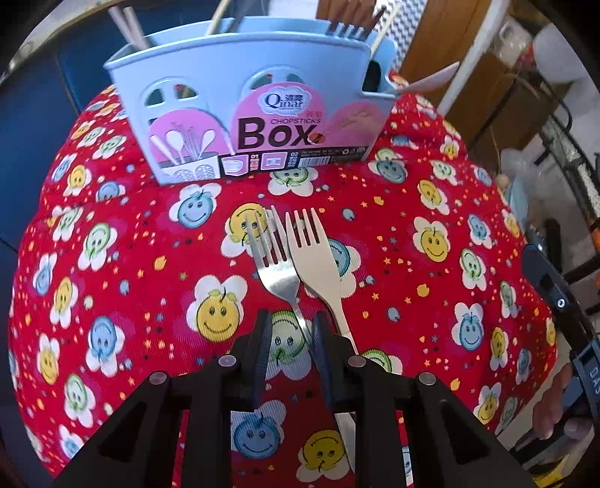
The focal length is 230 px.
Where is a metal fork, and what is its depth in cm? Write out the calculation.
Position in the image: (280, 278)
Edges: (264, 286), (298, 276)
Span in the image = √((298 - 264)² + (286 - 276)²) = 35 px
Actual span ≈ 2.1 cm
Distance = focal length · actual span / span in the image = 230 · 2.1 / 35 = 13.8 cm
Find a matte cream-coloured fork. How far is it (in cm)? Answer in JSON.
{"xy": [313, 258], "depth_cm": 14.1}
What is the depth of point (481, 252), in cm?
16.1
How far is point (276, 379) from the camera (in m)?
0.113
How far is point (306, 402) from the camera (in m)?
0.109
